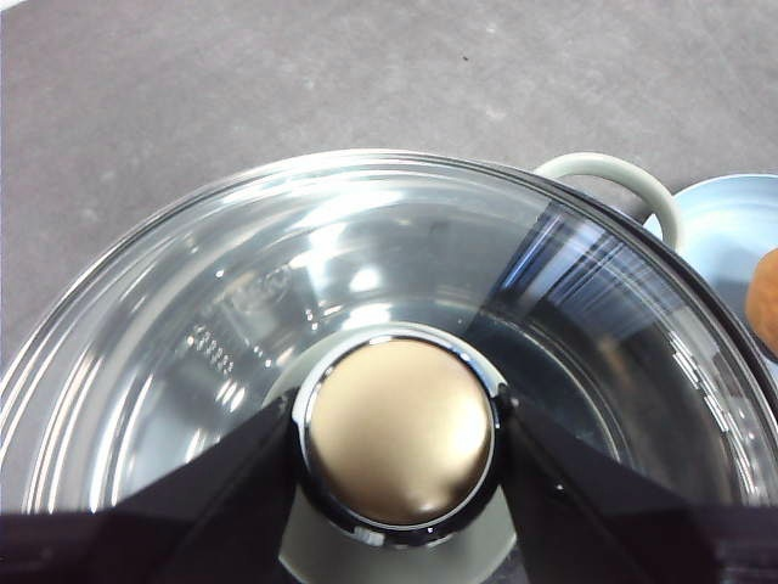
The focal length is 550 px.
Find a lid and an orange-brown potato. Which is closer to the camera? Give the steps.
Lid: pixel (168, 343), depth ~ 18.2 cm
Orange-brown potato: pixel (755, 307), depth ~ 32.0 cm
Compare the depths: 18.2 < 32.0
Closer to the camera: lid
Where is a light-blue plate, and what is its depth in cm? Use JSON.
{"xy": [727, 212], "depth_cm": 36.7}
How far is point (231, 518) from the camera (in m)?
0.085
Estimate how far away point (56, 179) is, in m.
0.391
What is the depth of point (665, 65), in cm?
43.9
